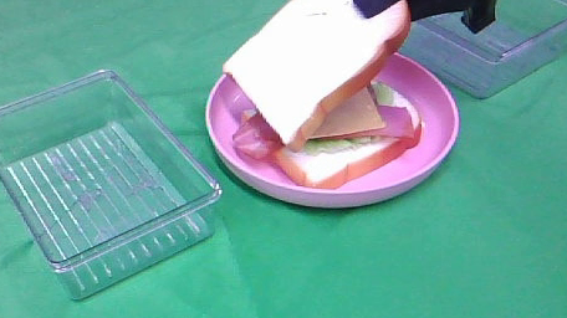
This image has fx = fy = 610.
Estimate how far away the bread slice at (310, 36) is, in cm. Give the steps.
True size ≈ 8.8 cm
Edges: (283, 7), (360, 89)
Size in the image = √((360 - 283)² + (89 - 7)²) = 112 px
Distance from the camera = focal length · true size / size in the image = 610 · 8.8 / 112 = 47.9 cm
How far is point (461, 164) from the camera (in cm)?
51.5
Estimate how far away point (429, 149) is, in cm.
51.1
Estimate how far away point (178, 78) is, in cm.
61.7
